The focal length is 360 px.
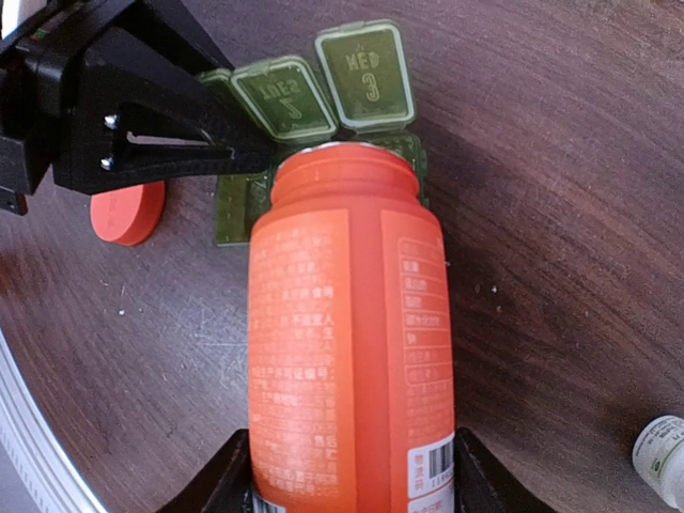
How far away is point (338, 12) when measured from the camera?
167 millimetres

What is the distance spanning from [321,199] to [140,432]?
19.3 centimetres

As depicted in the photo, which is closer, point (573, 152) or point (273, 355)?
point (273, 355)

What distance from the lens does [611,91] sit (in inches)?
4.80

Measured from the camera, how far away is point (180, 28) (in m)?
0.11

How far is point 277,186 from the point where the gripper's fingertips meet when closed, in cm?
7.5

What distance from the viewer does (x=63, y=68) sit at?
0.220ft

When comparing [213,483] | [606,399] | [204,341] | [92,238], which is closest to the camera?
[213,483]

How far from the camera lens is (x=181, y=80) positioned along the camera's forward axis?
0.323 ft

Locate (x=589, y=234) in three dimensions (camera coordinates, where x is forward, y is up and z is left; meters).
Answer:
(0.121, 0.008, -0.096)

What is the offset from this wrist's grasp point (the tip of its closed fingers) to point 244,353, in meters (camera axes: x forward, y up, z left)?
(0.067, 0.009, 0.049)

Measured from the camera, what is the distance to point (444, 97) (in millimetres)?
145

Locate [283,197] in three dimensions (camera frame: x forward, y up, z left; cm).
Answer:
(9.0, 1.4, 1.6)

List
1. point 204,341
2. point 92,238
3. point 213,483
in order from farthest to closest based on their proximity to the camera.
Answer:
1. point 92,238
2. point 204,341
3. point 213,483

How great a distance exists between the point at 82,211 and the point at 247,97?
0.18 meters

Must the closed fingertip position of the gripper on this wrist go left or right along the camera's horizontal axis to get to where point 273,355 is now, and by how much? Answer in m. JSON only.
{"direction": "left", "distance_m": 0.017}

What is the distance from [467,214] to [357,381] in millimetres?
93

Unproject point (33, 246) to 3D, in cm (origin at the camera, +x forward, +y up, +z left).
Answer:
(23.2, 0.7, 27.2)

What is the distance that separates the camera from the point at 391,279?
72 mm

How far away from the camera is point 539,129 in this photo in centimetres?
13.1

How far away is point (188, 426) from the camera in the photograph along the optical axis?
0.539ft

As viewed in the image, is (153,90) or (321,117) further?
(321,117)

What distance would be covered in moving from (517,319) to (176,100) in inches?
5.59

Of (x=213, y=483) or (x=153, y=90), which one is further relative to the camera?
(x=153, y=90)

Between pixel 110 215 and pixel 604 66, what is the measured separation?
0.27 meters

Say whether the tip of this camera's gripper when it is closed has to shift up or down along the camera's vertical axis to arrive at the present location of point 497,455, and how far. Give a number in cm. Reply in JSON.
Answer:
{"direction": "down", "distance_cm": 2.7}

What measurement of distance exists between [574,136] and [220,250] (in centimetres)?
16.9
